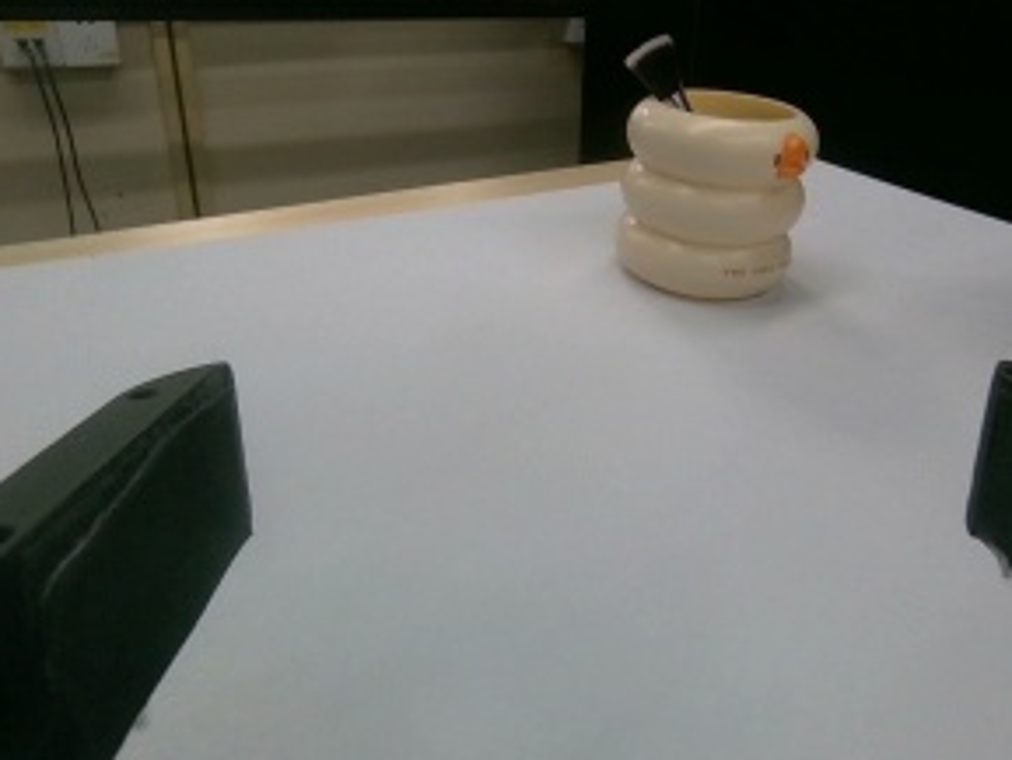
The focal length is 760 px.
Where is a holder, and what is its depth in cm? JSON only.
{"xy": [716, 190], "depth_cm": 39.3}
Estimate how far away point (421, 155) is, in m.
1.788
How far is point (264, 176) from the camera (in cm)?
159.1
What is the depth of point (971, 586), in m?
0.247
